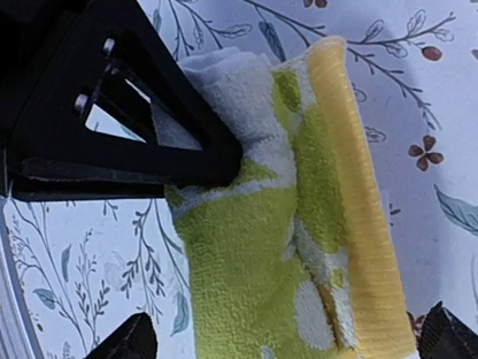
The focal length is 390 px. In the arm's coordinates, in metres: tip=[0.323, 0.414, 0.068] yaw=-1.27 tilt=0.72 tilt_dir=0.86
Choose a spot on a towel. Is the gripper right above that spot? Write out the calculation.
Towel: at (295, 285)
Going straight down, the gripper lands at: (331, 300)
Offset right in the picture: about -0.010 m
Offset up in the picture: about 0.006 m
Picture right, in the arm's axes = (cos(yaw), sin(yaw)) = (cos(-1.27), sin(-1.27)) = (0.296, -0.955)
Picture up, in the arm's axes = (-sin(yaw), cos(yaw)) = (0.955, 0.296)
Move = offset right * picture right + offset up * picture up = -0.010 * (0.296, -0.955) + 0.006 * (0.955, 0.296) = (0.003, 0.011) m
Target = tip + move = (0.323, 0.414) + (0.003, 0.011) = (0.326, 0.425) m
Length of the move = sqrt(0.003^2 + 0.011^2) = 0.011 m
Lined up (within 0.02 m)? 0.011 < 0.02, so yes
